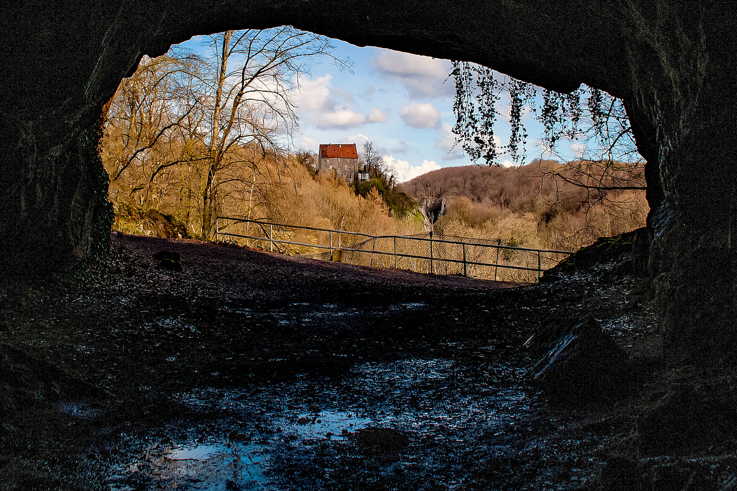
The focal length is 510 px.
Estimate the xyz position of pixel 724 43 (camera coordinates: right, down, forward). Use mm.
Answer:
(3147, -1786, 4492)

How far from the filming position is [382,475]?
3.10 metres

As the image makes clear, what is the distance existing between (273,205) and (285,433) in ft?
48.8

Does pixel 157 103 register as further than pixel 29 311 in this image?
Yes

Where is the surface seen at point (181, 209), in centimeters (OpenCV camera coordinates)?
(-622, -119, 1689)

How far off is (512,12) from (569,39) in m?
0.63

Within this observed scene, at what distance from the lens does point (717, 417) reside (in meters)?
3.29

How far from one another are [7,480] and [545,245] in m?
40.9

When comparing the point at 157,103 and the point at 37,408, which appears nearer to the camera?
the point at 37,408

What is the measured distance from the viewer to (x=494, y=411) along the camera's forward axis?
406 cm

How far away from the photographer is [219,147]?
1592cm

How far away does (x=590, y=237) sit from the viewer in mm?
25891

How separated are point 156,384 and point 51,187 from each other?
8.73 feet

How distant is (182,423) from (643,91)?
5080 millimetres

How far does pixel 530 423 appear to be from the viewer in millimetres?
3760

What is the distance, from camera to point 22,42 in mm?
5039

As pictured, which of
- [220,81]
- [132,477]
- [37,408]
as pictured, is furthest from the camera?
[220,81]

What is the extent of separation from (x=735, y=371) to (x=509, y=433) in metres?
1.95

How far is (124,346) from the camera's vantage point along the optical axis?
528 cm

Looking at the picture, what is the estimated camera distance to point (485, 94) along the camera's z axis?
720cm

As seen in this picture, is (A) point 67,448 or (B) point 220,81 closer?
(A) point 67,448

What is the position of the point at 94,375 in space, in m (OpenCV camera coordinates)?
(-2.39, 1.14, 4.45)

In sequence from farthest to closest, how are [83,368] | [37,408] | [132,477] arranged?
[83,368], [37,408], [132,477]
